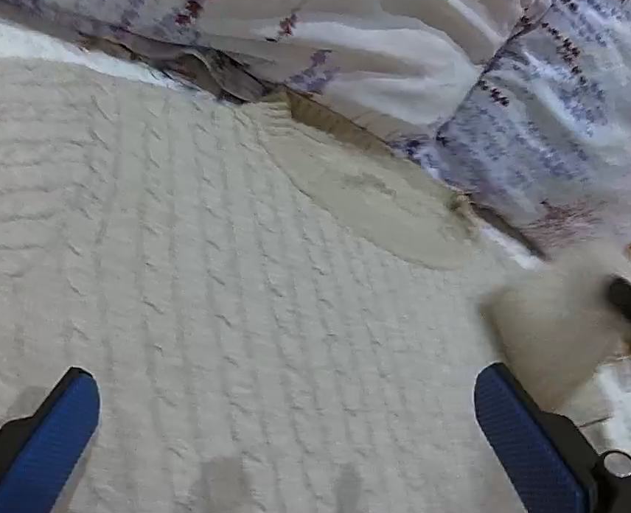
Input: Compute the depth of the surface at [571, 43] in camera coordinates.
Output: It's about 13.2 in away.
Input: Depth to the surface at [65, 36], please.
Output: I'd say 8.2 in.
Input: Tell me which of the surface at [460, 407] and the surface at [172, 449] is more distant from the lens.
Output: The surface at [460, 407], by depth.
